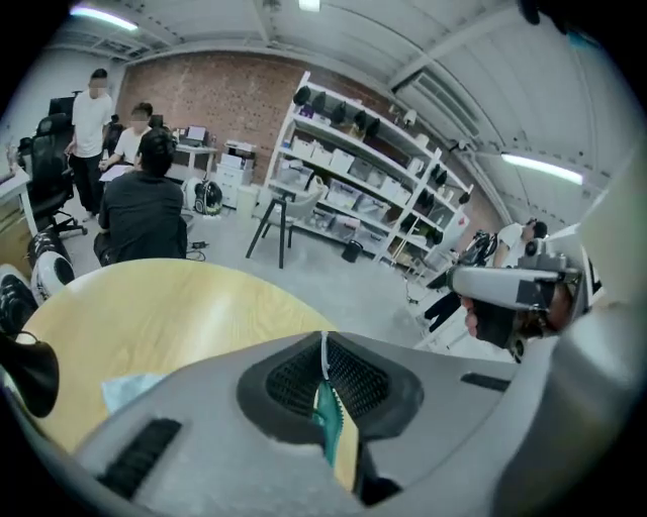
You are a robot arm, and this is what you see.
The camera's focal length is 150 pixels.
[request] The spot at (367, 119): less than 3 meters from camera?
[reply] Yes
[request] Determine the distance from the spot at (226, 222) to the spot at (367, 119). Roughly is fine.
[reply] 2.2 meters
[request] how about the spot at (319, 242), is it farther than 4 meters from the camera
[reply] No
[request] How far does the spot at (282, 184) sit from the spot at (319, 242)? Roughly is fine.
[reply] 1.0 meters
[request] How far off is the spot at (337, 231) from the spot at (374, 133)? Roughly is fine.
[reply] 1.4 meters
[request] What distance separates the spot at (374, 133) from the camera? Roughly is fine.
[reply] 1.5 meters
